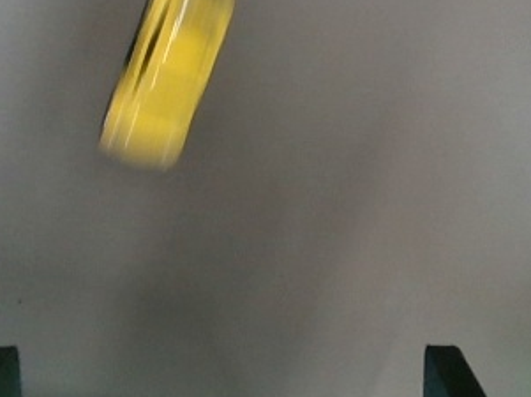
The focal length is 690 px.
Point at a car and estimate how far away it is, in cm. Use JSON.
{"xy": [170, 59], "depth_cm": 37.0}
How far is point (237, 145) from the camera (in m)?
0.434
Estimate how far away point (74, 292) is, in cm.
41.6
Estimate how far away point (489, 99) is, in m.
0.498
